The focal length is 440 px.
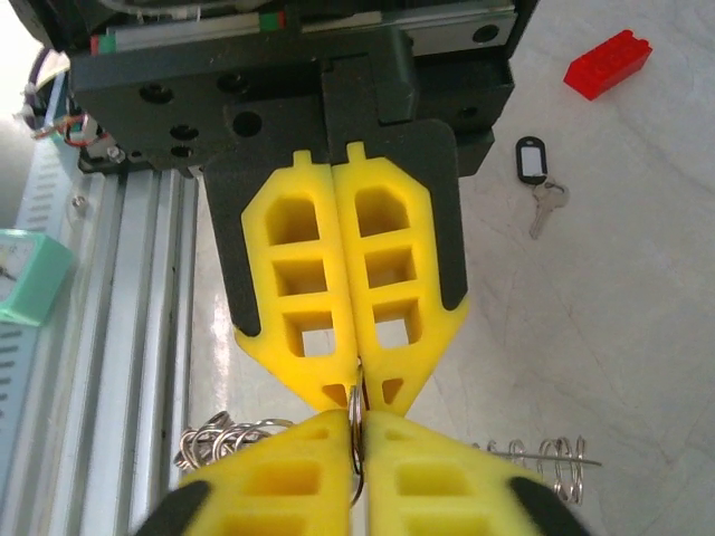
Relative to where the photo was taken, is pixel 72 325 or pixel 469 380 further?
pixel 72 325

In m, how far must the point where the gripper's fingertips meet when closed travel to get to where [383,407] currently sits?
0.009

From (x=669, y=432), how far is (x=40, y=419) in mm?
389

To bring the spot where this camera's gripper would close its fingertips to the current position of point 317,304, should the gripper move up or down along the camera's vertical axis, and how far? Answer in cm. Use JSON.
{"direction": "up", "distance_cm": 2.8}

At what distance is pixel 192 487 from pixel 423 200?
0.222ft

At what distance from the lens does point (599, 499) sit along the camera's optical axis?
0.241 meters

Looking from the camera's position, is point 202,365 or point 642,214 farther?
point 642,214

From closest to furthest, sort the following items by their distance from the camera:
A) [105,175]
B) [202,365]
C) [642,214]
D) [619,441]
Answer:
[619,441]
[202,365]
[642,214]
[105,175]

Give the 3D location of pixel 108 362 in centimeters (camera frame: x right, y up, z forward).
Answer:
(-16.7, -6.4, 29.8)

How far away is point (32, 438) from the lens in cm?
27.8

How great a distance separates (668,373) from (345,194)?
274 millimetres

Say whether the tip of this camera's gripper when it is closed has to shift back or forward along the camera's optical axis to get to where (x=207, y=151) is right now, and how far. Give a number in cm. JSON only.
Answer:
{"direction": "forward", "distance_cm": 2.2}

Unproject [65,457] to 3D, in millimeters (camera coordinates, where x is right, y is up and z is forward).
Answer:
(-180, -118, 272)

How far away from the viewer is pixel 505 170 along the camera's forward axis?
0.343 meters

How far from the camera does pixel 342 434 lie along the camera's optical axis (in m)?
0.079

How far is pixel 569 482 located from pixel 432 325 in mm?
211

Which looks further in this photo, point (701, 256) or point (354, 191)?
point (701, 256)

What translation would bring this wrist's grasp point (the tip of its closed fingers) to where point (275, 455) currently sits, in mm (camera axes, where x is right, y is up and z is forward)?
(-14, 5, -21)

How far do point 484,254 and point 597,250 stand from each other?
0.079m

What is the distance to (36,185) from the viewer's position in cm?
37.0

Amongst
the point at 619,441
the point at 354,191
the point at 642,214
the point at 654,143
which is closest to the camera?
the point at 354,191

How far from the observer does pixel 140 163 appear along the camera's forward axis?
1.205 ft

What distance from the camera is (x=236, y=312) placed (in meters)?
0.095

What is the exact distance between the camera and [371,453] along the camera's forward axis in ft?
0.235

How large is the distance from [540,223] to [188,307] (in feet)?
0.859

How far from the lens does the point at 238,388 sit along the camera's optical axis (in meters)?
0.284

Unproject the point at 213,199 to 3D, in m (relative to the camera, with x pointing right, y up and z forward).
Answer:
(-0.029, 0.015, 0.093)
